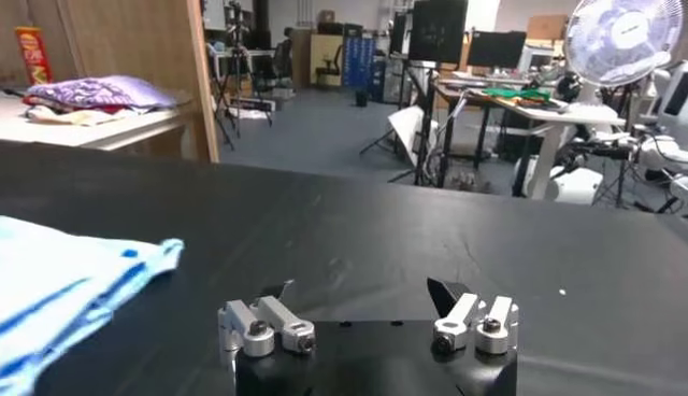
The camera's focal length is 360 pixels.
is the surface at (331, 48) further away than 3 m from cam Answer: Yes.
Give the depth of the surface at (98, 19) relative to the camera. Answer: 1.31 m.
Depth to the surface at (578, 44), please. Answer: 1.26 m.
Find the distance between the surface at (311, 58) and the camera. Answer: 6.98 m.
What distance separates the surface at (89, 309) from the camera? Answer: 0.30 m.
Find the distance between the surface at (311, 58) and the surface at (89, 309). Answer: 7.32 m.
